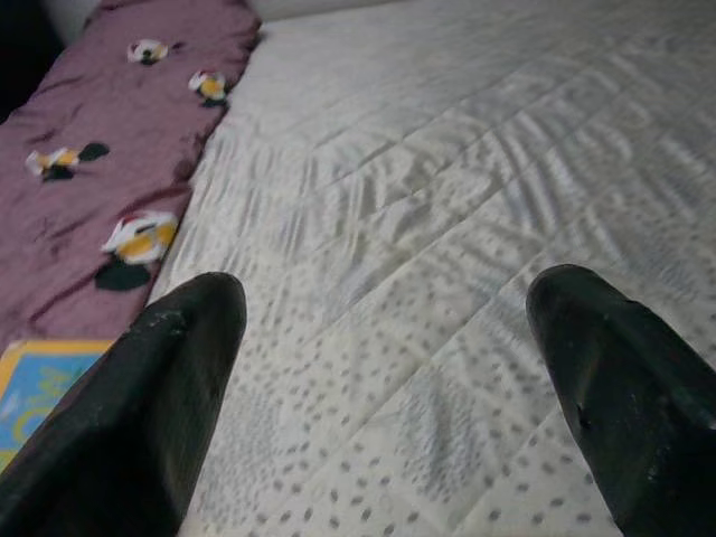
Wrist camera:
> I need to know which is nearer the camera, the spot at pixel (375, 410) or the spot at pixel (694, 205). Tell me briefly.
The spot at pixel (375, 410), by the look of it.
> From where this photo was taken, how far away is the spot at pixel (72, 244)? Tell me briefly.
The depth is 54.9 cm.
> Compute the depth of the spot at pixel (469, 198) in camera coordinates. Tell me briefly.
53.5 cm, roughly.
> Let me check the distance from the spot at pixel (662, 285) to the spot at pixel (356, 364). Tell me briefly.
Approximately 28.3 cm.
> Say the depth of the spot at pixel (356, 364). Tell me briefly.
The depth is 39.0 cm.
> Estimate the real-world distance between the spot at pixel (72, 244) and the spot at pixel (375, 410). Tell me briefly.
43.3 cm
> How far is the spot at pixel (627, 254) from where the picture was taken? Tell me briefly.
Around 43.5 cm.
